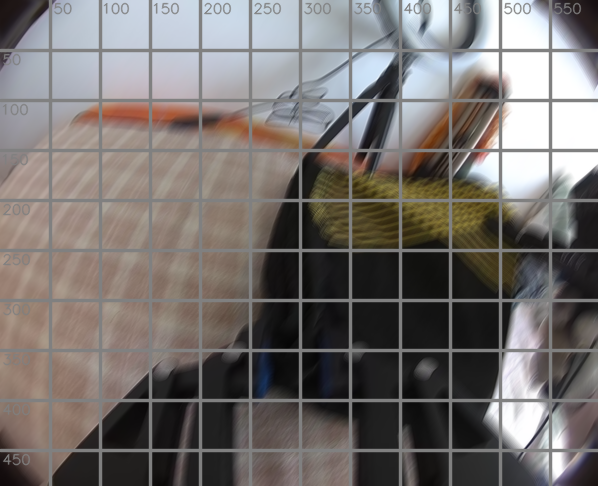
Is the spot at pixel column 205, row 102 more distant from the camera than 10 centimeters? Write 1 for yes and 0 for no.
1

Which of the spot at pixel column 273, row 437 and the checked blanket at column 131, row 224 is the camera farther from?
The checked blanket at column 131, row 224, I'd say.

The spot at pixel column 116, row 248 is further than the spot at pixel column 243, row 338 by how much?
4.3 centimeters behind.

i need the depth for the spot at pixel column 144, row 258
Estimated at 13.6 centimeters.

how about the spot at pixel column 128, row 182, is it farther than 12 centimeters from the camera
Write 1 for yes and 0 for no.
1

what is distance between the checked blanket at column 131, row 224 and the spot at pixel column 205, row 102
Around 27.0 centimeters, point to point.

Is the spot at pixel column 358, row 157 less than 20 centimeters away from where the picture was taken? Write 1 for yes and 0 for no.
0

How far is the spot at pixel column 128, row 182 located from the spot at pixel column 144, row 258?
Around 9.3 centimeters, point to point.

